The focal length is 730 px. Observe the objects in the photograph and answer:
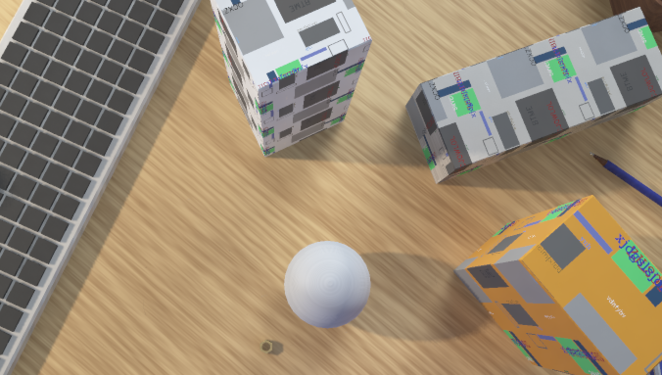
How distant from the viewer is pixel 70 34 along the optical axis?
0.596 m

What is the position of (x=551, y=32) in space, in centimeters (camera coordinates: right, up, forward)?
(19.6, 13.7, 64.4)

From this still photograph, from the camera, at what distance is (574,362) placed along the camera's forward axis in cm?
49.0

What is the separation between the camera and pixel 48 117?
0.584m

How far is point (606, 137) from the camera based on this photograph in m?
0.632

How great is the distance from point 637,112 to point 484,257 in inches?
8.43

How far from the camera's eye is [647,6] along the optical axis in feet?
1.956

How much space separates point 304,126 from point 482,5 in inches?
8.17

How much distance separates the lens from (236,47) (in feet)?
1.378

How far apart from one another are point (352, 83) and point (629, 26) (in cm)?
24.0

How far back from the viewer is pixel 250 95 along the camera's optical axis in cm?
47.6

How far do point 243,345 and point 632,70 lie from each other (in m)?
0.377

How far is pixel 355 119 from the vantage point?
2.032ft

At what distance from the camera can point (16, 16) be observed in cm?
59.8

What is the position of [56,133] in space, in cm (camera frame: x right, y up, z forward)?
(-22.1, 4.3, 58.3)

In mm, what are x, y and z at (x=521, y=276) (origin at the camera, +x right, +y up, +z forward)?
(119, -56, 456)
